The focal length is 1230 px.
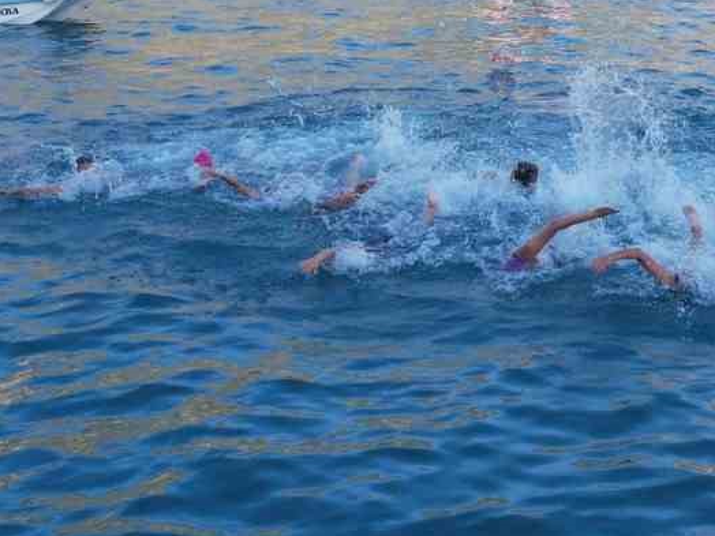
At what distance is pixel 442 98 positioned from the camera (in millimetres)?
23590

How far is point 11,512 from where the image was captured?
9920 millimetres

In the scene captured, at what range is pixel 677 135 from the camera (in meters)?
19.9

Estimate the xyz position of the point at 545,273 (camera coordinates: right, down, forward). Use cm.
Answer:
(211, 6, 1374)

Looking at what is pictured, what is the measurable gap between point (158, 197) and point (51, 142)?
4.37 meters

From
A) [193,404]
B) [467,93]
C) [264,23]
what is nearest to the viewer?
[193,404]

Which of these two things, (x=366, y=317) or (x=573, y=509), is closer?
(x=573, y=509)

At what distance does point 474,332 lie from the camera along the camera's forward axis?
41.1 ft

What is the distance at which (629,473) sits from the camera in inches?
382

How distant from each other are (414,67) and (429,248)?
42.6ft

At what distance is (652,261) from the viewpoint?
12993 millimetres

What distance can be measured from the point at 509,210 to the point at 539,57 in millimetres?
12861

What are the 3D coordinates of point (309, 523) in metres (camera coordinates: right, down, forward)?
(-0.32, 1.87, 9.44)

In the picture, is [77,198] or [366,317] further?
[77,198]

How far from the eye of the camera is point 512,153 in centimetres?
1876

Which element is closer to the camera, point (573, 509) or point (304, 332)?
point (573, 509)

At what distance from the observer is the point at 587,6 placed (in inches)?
1427

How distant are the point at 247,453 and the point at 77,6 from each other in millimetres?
26600

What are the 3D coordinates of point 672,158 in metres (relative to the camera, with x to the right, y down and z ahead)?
(4.76, -1.64, 18.18)

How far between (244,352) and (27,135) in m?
10.5

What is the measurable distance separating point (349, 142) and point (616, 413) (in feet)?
33.1

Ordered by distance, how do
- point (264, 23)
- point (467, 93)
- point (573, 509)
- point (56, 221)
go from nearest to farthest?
1. point (573, 509)
2. point (56, 221)
3. point (467, 93)
4. point (264, 23)

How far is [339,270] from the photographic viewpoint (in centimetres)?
1426
